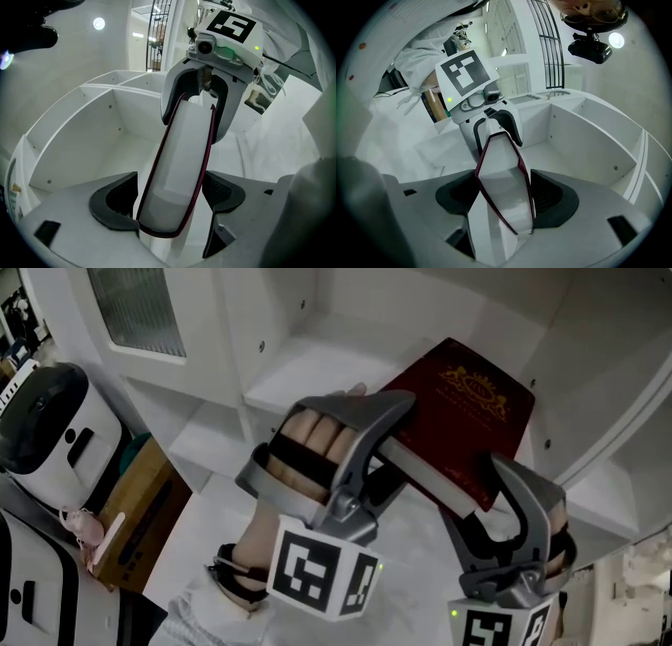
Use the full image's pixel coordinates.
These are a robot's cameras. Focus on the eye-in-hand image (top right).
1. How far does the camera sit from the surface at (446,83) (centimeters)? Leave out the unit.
7.7
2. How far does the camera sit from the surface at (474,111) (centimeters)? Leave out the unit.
12.4
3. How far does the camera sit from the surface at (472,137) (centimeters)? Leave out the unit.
13.1
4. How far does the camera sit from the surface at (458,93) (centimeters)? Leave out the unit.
8.5
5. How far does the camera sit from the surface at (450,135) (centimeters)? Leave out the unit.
34.0
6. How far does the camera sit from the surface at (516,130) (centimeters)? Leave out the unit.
15.6
